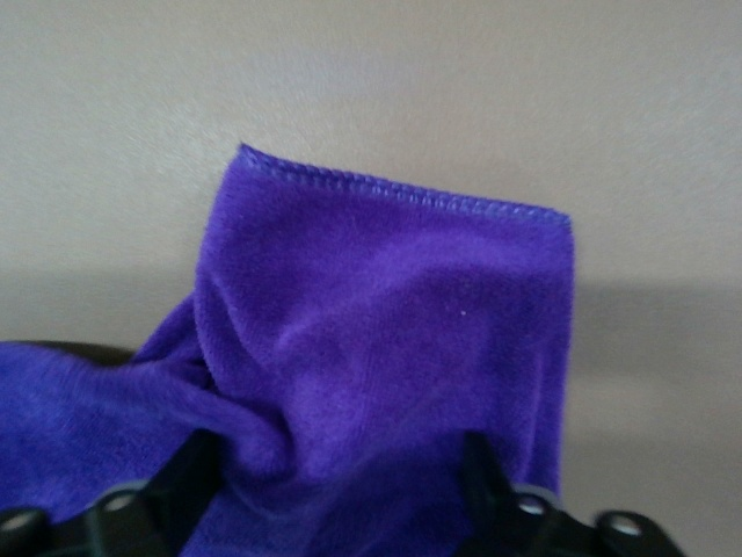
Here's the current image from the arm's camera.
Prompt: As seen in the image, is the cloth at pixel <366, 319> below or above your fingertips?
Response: The cloth at pixel <366, 319> appears above the fingertips in the image.

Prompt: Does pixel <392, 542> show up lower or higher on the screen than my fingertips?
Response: In the picture, pixel <392, 542> appears lower than the fingertips.

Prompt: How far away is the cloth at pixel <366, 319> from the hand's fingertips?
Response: Close to 59 millimetres.

